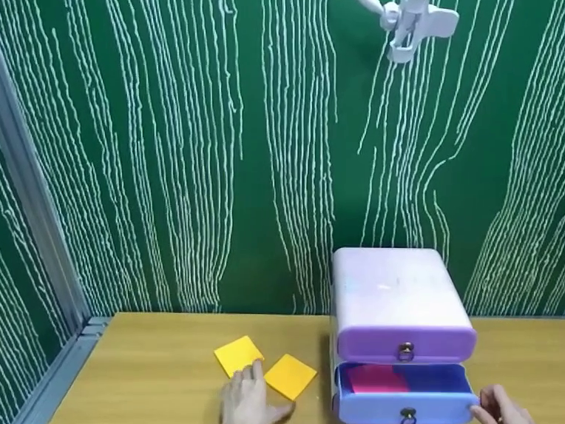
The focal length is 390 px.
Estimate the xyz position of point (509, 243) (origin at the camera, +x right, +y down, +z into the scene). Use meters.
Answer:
(0.478, 0.067, 0.794)

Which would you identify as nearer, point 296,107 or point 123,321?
point 296,107

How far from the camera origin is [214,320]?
2.888 feet

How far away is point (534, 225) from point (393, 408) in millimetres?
492

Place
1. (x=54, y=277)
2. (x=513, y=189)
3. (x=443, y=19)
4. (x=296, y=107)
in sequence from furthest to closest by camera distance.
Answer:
(x=54, y=277)
(x=513, y=189)
(x=296, y=107)
(x=443, y=19)

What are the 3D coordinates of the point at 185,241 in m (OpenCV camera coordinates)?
(-0.197, 0.061, 0.815)

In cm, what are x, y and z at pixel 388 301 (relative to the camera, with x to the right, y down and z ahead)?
(16.1, 13.5, 57.9)

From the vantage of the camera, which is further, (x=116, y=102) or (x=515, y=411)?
(x=116, y=102)

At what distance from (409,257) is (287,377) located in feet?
1.039

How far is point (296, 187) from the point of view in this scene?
735mm

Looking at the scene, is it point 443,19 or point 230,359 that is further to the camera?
point 230,359

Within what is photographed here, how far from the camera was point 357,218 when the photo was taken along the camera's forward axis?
77.0cm

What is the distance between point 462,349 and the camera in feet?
1.795

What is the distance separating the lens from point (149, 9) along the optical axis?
1.964ft

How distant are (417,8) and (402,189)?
0.368 m

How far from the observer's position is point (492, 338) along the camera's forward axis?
0.831 metres

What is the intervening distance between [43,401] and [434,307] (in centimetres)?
71.9

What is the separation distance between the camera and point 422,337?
1.783ft

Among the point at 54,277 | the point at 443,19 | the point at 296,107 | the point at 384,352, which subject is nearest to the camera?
the point at 443,19

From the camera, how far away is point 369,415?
55.3 cm

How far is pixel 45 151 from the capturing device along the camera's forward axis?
0.734m

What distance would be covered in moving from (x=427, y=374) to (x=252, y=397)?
0.282 m

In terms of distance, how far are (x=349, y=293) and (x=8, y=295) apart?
0.607m
